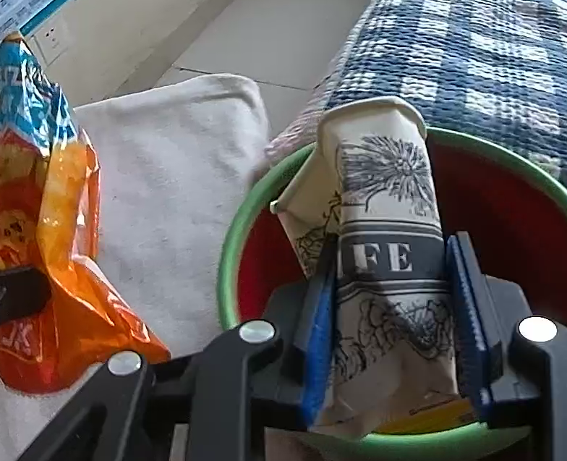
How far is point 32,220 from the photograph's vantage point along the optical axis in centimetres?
15.3

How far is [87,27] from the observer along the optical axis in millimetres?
955

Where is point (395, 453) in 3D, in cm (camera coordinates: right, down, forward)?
(4.5, 10.7, 18.7)

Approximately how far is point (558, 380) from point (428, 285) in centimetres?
4.5

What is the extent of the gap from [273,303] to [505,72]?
40.9 cm

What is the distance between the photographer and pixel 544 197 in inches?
10.65

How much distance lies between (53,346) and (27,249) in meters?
0.036

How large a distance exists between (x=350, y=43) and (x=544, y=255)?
30.6 cm

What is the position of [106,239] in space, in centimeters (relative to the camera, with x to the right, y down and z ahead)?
(-17.0, 1.5, 40.4)

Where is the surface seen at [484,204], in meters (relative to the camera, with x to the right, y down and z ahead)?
(0.160, -0.018, 0.332)

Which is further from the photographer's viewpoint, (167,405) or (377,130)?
(377,130)

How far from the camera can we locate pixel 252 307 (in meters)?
0.295

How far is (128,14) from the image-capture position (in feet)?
3.515

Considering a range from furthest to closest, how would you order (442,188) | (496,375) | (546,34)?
1. (546,34)
2. (442,188)
3. (496,375)

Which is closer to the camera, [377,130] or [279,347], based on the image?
[279,347]

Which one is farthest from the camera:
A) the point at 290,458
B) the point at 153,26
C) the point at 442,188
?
the point at 153,26

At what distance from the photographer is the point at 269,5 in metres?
1.446

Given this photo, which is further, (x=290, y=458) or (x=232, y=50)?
(x=232, y=50)

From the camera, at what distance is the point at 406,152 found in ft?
0.368

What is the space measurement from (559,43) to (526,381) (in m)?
0.521

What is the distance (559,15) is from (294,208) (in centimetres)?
54.4

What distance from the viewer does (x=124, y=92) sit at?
116.3 cm

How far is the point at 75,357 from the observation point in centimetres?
15.4
